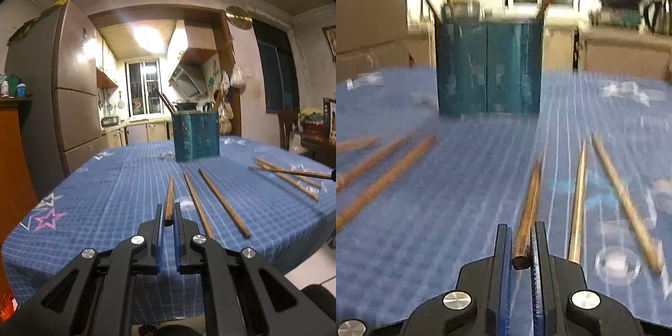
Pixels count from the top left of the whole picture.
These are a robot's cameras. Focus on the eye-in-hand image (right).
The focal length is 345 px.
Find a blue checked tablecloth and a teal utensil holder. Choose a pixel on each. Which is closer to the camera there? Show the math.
Blue checked tablecloth: pixel (420, 226), depth ≈ 23.9 cm
Teal utensil holder: pixel (489, 67), depth ≈ 45.4 cm
Comparison: 23.9 < 45.4
Closer: blue checked tablecloth
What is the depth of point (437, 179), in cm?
30.9
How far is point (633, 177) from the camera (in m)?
0.314
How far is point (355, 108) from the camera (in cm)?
53.3
